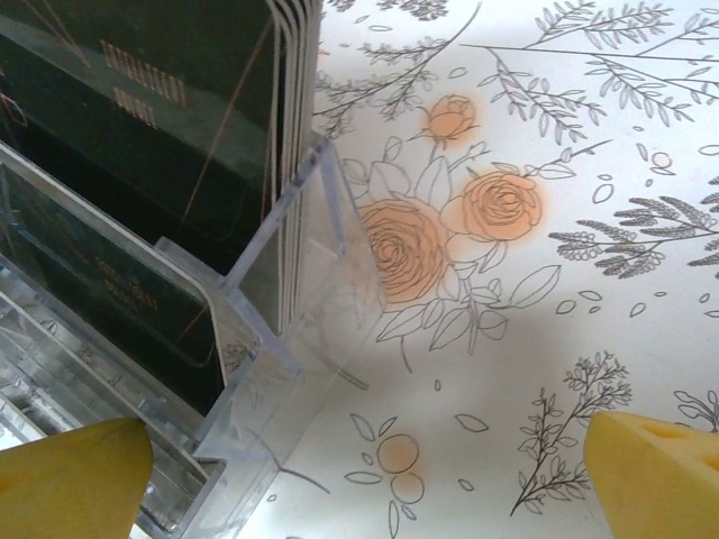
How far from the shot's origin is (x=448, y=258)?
148 millimetres

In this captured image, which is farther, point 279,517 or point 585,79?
point 585,79

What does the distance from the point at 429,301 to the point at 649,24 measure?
13.6 centimetres

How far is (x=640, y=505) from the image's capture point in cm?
7.7

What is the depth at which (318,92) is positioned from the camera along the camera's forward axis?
174mm

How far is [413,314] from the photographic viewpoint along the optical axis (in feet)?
0.474

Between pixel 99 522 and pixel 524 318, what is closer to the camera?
pixel 99 522

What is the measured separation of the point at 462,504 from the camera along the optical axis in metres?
0.127

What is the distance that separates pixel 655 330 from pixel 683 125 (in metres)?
0.074

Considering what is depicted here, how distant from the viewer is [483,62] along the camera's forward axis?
0.169 meters

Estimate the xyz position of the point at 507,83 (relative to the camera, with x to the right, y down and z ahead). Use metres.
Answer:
(0.055, -0.070, 0.165)

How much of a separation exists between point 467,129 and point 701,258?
87 millimetres

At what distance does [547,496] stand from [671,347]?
0.058m

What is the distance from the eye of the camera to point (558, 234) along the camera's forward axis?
0.146 metres

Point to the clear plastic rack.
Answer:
(320, 270)

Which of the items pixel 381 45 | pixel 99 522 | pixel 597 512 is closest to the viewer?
pixel 99 522

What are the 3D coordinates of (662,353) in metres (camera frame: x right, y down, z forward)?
(0.091, 0.025, 0.132)

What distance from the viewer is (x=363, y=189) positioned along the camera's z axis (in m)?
0.160
